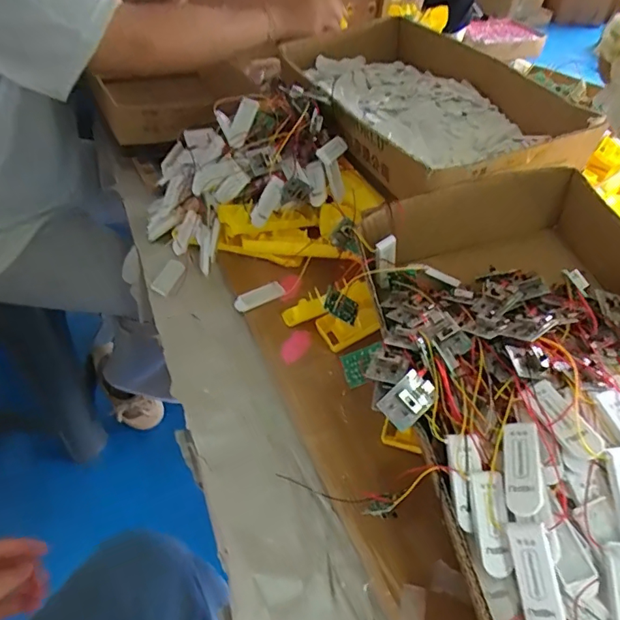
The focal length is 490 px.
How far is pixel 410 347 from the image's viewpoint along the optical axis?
35.9 cm

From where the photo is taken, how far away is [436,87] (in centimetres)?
67.0

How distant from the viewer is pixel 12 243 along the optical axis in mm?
795

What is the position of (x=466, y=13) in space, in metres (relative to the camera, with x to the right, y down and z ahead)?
(0.537, -1.014, 1.659)

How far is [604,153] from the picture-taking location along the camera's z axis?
791 mm

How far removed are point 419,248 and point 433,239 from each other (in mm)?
16

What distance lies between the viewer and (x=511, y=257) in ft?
1.646

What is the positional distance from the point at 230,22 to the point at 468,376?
726 millimetres

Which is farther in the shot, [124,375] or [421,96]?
[124,375]

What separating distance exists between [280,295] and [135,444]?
2.896 ft

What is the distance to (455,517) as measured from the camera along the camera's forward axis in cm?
29.5

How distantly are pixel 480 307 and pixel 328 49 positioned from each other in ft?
1.898

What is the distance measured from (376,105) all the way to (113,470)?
3.604 feet

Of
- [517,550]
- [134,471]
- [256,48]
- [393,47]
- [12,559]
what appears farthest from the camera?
[134,471]

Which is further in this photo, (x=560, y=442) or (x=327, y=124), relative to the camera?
(x=327, y=124)

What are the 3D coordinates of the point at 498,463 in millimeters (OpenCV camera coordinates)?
(119, 97, 305)

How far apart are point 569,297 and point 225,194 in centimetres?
36.9

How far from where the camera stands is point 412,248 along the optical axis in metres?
0.493

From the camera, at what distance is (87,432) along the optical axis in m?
1.243

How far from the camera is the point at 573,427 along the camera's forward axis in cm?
29.5

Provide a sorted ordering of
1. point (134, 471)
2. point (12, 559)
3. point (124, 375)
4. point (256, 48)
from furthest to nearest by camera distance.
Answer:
point (134, 471) → point (124, 375) → point (256, 48) → point (12, 559)

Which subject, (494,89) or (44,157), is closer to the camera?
(494,89)

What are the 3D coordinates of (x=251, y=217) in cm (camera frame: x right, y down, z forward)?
(-6.4, -10.1, 53.2)
